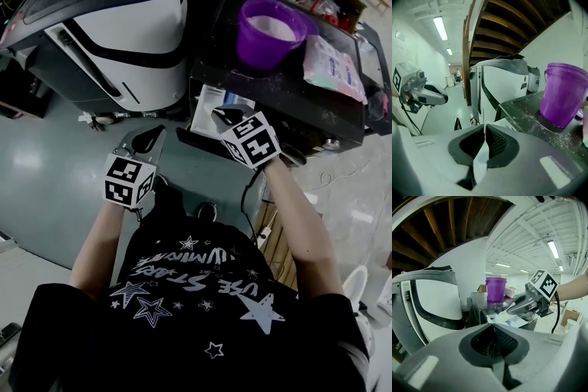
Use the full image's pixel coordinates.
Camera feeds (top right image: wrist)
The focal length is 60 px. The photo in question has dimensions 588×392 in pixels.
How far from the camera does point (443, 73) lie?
281.8 cm

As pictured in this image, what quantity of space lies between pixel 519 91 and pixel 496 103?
8.74 inches

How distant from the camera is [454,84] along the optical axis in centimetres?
391.9

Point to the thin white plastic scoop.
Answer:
(480, 158)

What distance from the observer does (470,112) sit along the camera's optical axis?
137.6 centimetres

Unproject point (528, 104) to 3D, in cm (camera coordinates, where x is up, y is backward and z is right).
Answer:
(-2.6, -22.6, 16.9)

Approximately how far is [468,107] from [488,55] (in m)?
1.51

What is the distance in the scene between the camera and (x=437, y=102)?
0.12m

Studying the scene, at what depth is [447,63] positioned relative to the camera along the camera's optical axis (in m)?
3.25

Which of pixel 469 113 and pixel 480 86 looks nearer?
pixel 480 86

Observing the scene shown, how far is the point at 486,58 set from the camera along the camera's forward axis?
4.332ft

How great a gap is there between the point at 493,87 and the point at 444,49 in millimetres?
4348

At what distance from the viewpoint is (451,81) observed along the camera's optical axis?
11.666 feet

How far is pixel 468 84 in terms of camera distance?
54.67 inches

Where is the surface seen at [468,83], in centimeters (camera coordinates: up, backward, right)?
(37.2, -136.8, -55.3)

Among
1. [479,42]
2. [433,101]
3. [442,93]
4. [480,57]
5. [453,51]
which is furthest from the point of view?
[453,51]

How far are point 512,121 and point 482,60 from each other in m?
1.72

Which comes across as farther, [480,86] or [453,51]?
[453,51]
